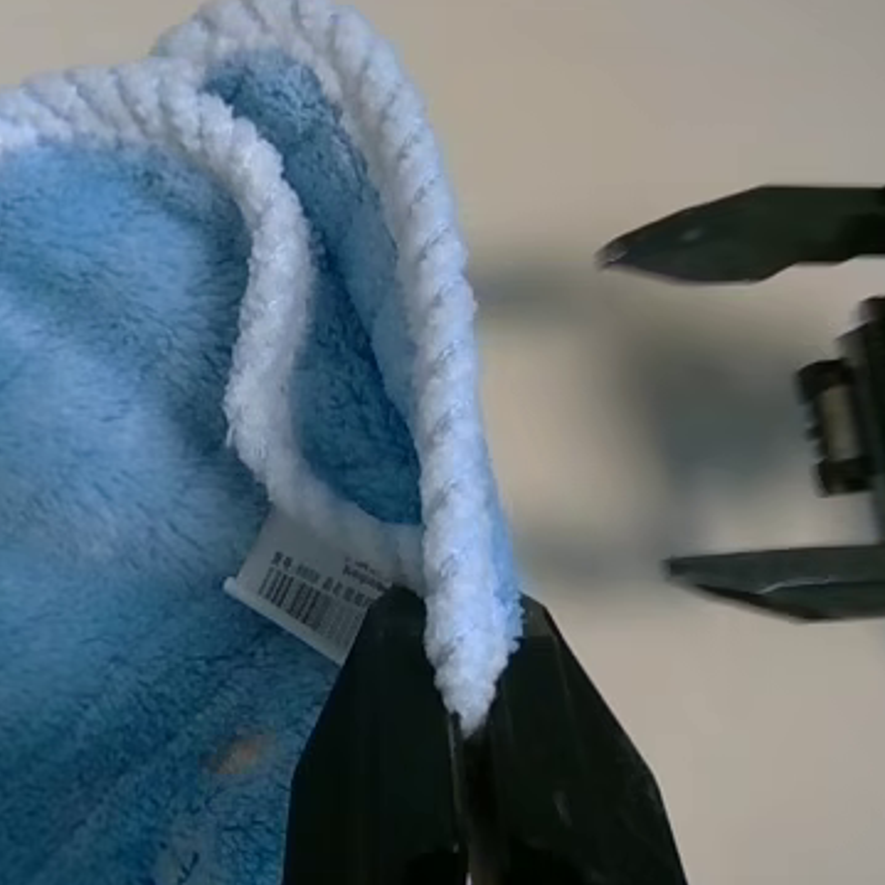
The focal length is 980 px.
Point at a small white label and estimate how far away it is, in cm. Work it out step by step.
Pixel: (309, 590)
Edge pixels: (282, 626), (332, 547)
Size in pixels = √((332 - 282)² + (626 - 547)²) = 93 px
Actual size ≈ 1.2 cm
Distance from the camera = focal length × actual size / size in pixels = 980 × 1.2 / 93 = 12.6 cm
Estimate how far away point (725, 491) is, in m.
0.30
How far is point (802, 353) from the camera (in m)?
0.35
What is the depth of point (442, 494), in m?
0.10
